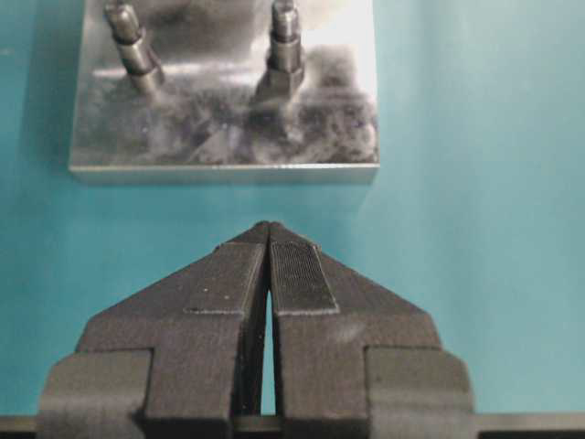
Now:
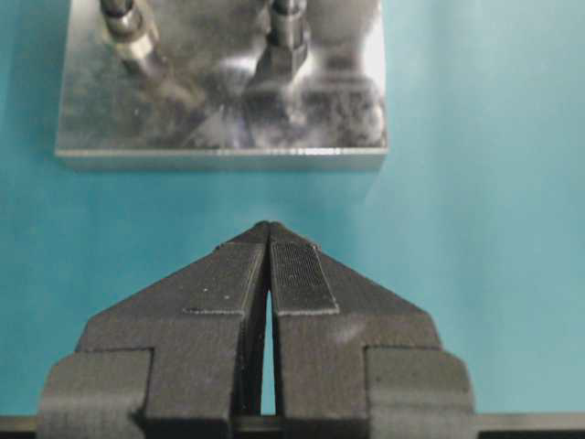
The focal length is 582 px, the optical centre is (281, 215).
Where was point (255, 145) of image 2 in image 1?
[256, 161]
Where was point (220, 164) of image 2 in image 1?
[223, 178]
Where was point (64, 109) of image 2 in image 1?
[77, 127]
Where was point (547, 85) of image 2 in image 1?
[529, 103]
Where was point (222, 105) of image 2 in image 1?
[225, 124]
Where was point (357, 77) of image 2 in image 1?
[351, 97]
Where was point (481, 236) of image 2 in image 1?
[467, 245]
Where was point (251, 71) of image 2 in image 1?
[252, 92]
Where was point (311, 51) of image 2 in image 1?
[307, 72]
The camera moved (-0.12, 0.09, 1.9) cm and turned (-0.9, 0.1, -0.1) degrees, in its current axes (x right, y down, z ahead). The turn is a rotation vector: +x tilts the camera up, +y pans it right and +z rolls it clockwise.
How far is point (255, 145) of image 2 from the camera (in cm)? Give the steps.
Match in image 1: (256, 161)
Lens distortion: small
Without the rotation = (256, 161) rotated by (0.9, -0.1, 0.1) degrees = (255, 152)
Disparity in y = 152 − 145 = 7 px, too small to triangulate
Depth by eye ≈ 26.2 cm
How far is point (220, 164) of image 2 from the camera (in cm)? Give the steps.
Match in image 1: (223, 178)
Lens distortion: small
Without the rotation = (223, 178) rotated by (0.9, -0.1, 0.1) degrees = (222, 169)
Disparity in y = 169 − 164 = 5 px, too small to triangulate
Depth by eye ≈ 27.3 cm
